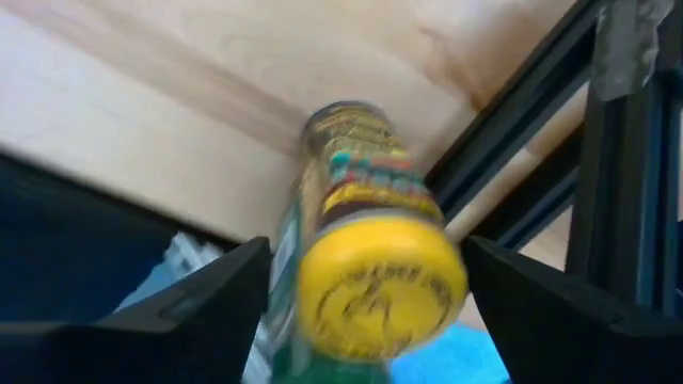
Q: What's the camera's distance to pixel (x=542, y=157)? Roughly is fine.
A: around 19 centimeters
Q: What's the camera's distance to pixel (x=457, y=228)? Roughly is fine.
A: around 22 centimeters
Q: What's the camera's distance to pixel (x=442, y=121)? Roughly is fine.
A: around 18 centimeters
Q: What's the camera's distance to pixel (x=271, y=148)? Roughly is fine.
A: around 19 centimeters
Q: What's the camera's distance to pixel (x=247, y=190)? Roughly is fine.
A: around 20 centimeters
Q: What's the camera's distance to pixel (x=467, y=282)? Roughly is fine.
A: around 10 centimeters
